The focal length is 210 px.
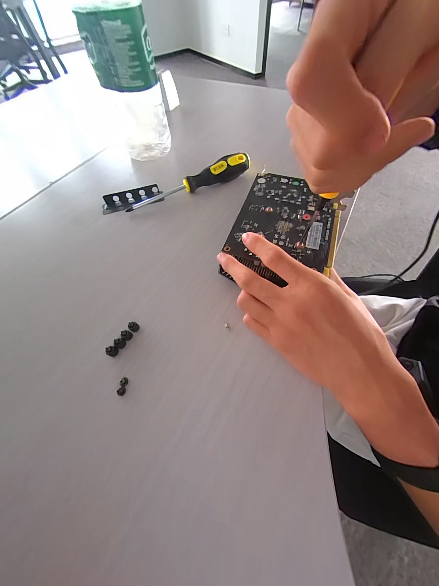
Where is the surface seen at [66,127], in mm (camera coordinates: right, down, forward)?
(-536, -577, 720)

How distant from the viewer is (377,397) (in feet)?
0.487

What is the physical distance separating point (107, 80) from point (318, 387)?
1.527ft

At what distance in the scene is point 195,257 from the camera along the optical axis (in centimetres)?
26.2

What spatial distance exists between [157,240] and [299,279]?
0.198 meters

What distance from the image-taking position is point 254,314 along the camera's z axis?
0.603 feet

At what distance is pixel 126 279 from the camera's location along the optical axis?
24.9cm

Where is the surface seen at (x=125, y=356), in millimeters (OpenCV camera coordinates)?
(-92, 63, 202)

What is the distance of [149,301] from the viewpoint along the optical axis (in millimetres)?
233

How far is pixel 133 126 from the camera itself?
0.705 meters

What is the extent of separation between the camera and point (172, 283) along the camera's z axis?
0.799 ft

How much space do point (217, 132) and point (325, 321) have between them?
446 mm

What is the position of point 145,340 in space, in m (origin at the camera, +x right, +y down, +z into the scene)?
(-0.076, 0.048, 0.211)

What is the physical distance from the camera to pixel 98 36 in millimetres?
251

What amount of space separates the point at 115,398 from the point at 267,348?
0.145 meters

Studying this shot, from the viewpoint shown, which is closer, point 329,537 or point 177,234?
point 329,537

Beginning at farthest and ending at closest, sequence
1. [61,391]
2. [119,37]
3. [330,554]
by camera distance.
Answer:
[119,37] > [61,391] > [330,554]

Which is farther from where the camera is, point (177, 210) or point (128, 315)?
point (177, 210)

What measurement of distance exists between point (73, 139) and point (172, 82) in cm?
53.6

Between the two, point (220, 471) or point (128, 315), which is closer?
point (220, 471)

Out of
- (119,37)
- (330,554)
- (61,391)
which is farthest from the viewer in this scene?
(119,37)

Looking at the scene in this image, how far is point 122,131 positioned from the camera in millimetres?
752

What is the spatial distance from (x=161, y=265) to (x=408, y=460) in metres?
0.287
